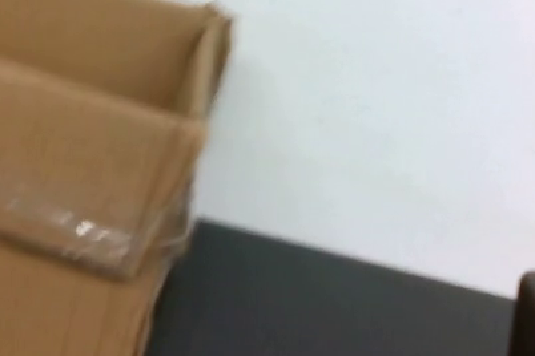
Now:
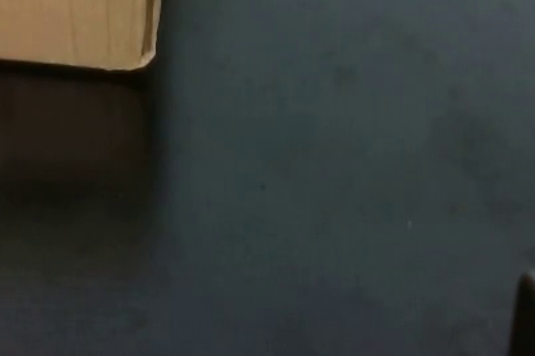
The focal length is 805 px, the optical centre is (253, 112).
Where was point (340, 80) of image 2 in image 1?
out of view
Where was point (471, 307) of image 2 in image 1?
out of view
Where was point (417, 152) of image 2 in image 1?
out of view
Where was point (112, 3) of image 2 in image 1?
[106, 330]
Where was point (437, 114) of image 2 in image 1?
out of view
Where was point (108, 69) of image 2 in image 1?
out of view
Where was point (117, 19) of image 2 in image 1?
[107, 346]
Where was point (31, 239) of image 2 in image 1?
out of view
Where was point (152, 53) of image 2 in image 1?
out of view
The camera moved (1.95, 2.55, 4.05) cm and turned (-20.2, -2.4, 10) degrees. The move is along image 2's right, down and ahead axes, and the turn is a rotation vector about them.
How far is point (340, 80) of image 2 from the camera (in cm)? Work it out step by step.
In image 1: out of view, so can't triangulate
Estimated depth ≈ 43.4 cm
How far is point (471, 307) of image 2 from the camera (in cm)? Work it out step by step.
In image 1: out of view, so can't triangulate
Estimated depth ≈ 33.0 cm
